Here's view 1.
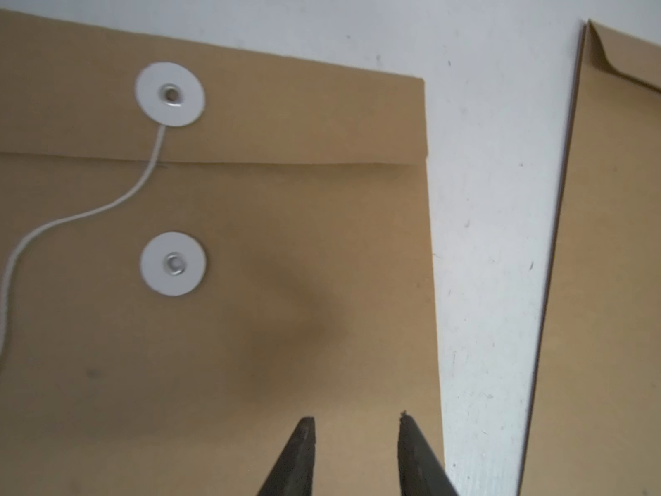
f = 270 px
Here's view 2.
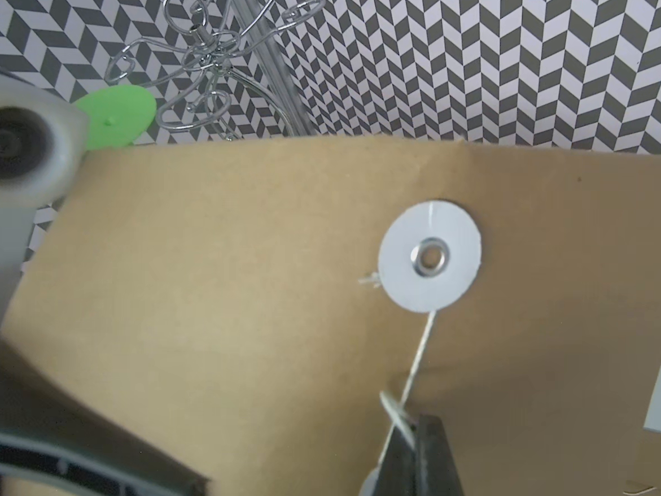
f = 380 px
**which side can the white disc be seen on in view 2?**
Right

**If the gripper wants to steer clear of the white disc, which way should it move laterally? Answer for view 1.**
Right

